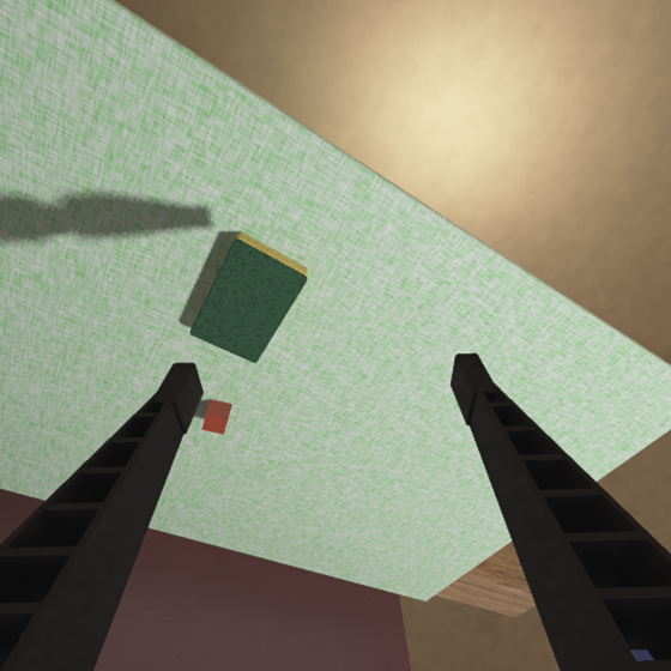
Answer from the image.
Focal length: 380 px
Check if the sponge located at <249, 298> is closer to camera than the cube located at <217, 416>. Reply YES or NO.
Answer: YES.
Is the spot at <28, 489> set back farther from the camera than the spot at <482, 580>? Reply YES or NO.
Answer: NO.
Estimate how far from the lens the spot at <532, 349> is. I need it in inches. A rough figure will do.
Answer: 16
